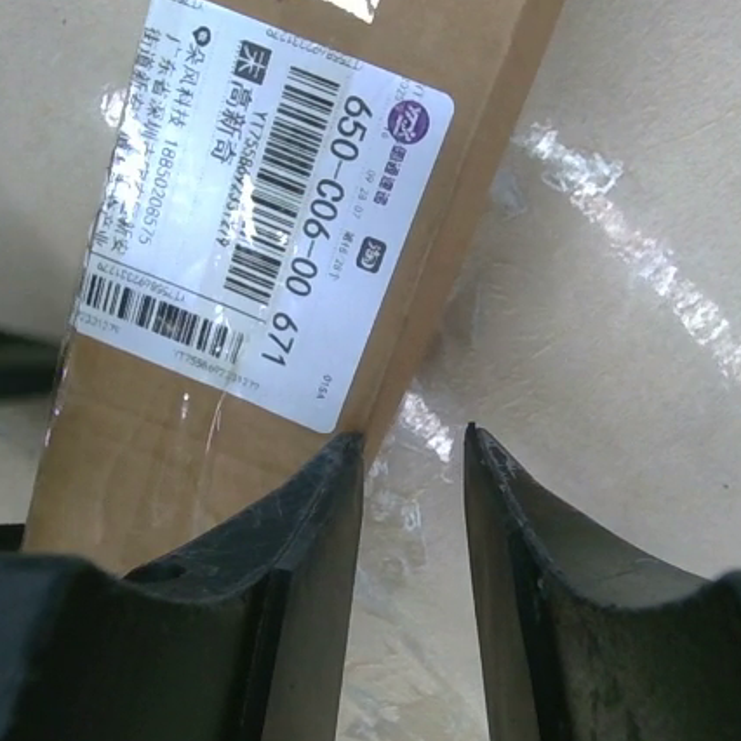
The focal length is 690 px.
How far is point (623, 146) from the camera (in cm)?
18.9
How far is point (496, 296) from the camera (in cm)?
20.4
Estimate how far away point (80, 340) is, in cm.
15.2
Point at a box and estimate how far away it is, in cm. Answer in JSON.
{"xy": [331, 80], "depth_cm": 12.9}
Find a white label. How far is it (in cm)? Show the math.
Location: (272, 162)
Edge pixels: (183, 373), (308, 42)
Apparent span = sqrt((308 - 183)^2 + (373 - 42)^2) = 354 px
Real span: about 7.3 cm
Distance from the camera = focal length * real span / apparent span = 690 * 7.3 / 354 = 14.2 cm
